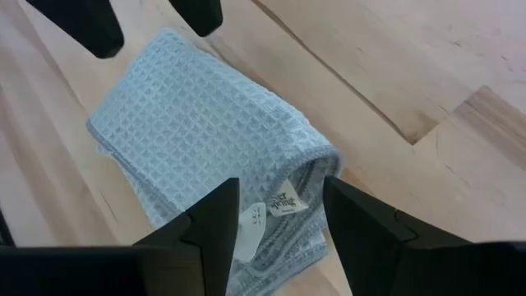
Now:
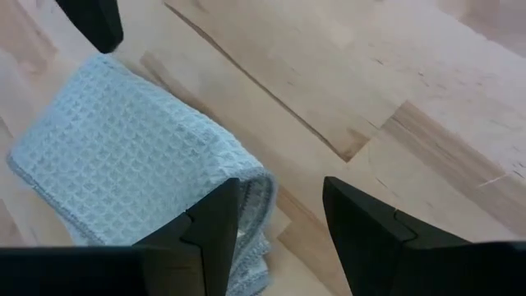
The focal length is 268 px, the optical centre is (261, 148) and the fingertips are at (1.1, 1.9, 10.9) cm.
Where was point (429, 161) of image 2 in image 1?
[504, 148]
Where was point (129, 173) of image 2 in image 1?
[198, 144]
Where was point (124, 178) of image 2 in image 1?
[193, 149]
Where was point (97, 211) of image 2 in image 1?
[169, 178]
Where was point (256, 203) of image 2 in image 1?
[318, 179]
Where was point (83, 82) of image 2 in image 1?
[154, 57]
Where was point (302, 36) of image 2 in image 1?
[373, 17]
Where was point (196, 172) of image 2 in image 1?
[266, 147]
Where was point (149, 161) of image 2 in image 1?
[218, 134]
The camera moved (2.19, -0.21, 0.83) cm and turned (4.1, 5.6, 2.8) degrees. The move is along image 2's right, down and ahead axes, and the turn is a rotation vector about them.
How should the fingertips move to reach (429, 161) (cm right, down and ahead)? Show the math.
In image 1: (504, 148)
Lens distortion: small
With the camera's turn undone = (504, 148) rotated by (-4.1, -5.6, -2.8) degrees = (460, 156)
Parallax in x = 460 - 429 = 31 px
Pixels from centre = 460 - 261 = 199 px
Depth = (focal length × move right - pixels from centre × move ahead) / parallax = (268 × 2.19 - 199 × 0.83) / 31 = (586.92 - 165.17) / 31 = 421.75 / 31 = 13.6 cm
Right of the camera = (x - centre x) × depth / focal length = (429 - 261) × 13.6 / 268 = 8.5 cm
Down from the camera = (y - centre y) × depth / focal length = (161 - 148) × 13.6 / 268 = 0.7 cm
Offset = (right, down, depth) - fingertips = (8.5, 0.7, 13.6) - (1.1, 1.9, 10.9) = (7.4, -1.2, 2.7) cm
If I closed now, would that point be between the fingertips? no
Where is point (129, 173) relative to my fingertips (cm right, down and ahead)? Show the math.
In image 1: (198, 144)
Lens distortion: small
With the camera's turn undone = (198, 144) rotated by (-4.1, -5.6, -2.8) degrees = (170, 167)
Parallax in x = 170 - 129 = 41 px
Pixels from centre = 170 - 261 = -91 px
Depth = (focal length × move right - pixels from centre × move ahead) / parallax = (268 × 2.19 - (-91) × 0.83) / 41 = (586.92 - (-75.53)) / 41 = 662.45 / 41 = 16.2 cm
Right of the camera = (x - centre x) × depth / focal length = (129 - 261) × 16.2 / 268 = -8.0 cm
Down from the camera = (y - centre y) × depth / focal length = (173 - 148) × 16.2 / 268 = 1.5 cm
Offset = (right, down, depth) - fingertips = (-8.0, 1.5, 16.2) - (1.1, 1.9, 10.9) = (-9.1, -0.4, 5.3) cm
If I closed now, would that point be between the fingertips? no
